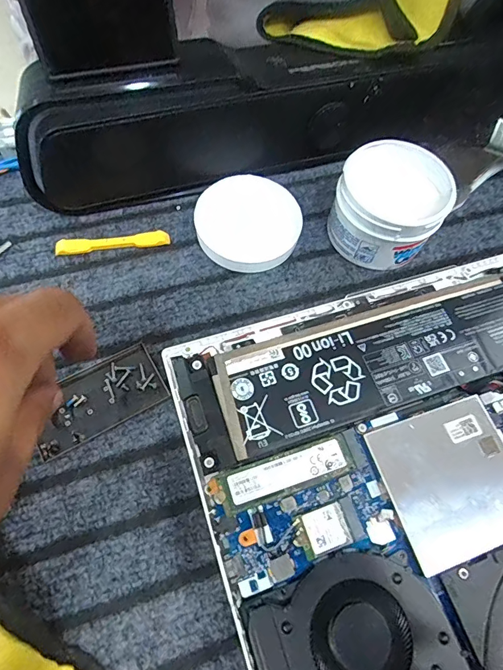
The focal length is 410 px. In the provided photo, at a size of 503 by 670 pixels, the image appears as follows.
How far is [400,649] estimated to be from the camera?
0.197 metres

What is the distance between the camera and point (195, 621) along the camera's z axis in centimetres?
21.5

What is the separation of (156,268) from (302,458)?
0.167 metres

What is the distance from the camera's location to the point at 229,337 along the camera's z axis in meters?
0.268

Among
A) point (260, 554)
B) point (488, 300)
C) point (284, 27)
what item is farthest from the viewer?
point (284, 27)

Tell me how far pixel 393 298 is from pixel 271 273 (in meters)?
0.088

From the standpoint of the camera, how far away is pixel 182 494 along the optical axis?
0.239 meters

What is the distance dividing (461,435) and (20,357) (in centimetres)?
23.0

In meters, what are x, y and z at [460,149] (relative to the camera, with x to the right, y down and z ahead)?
(0.162, -0.144, 0.321)

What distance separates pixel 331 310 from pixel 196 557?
0.171 metres

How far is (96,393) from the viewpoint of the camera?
25.7 cm

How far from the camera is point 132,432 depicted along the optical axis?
252 mm

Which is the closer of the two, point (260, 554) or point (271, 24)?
point (260, 554)

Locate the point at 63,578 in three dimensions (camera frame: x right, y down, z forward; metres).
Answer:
(-0.099, 0.128, 0.218)

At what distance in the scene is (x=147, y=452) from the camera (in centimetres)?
24.8

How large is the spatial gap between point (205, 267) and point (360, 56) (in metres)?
0.183

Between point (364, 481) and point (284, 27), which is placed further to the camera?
point (284, 27)

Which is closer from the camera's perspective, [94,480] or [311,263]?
[94,480]

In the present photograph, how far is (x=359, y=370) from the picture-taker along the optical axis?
0.834 ft

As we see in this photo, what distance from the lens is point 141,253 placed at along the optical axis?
0.303m

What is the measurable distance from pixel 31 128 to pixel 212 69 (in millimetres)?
130

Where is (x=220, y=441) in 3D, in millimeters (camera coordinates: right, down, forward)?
(-17, 60, 233)

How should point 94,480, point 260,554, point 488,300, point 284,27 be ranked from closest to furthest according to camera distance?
point 260,554
point 94,480
point 488,300
point 284,27
